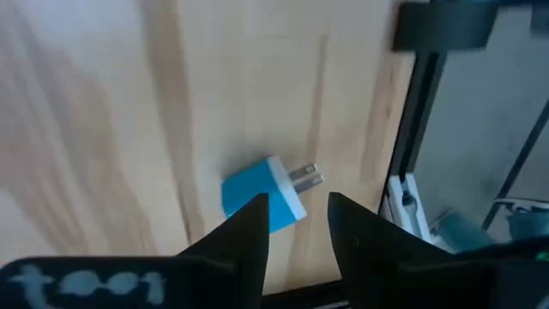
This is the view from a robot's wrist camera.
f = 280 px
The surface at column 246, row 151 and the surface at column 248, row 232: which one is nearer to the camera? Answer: the surface at column 248, row 232
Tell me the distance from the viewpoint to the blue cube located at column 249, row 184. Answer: ~0.162m
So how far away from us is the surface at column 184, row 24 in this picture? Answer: ~0.128m
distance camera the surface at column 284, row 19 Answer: ~0.137m
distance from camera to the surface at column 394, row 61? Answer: ~0.164m
